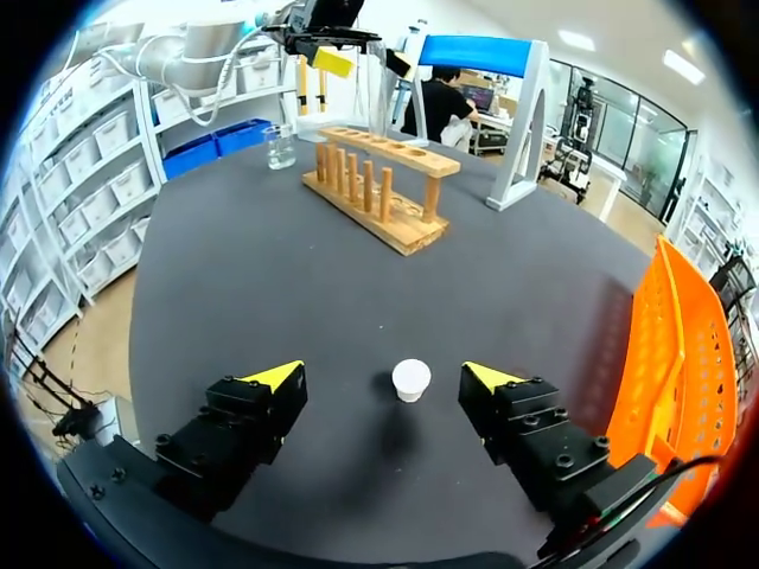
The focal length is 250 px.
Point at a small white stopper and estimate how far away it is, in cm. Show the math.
Position in the image: (412, 381)
Opposite edges: (391, 381), (431, 381)
Span in pixels = 431 - 391 = 40 px
Physical span ≈ 2.2 cm
Depth = focal length × physical span / span in pixels = 250 × 2.2 / 40 = 13.8 cm
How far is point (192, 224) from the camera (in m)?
0.298
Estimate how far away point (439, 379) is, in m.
0.156
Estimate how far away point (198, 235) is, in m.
0.277
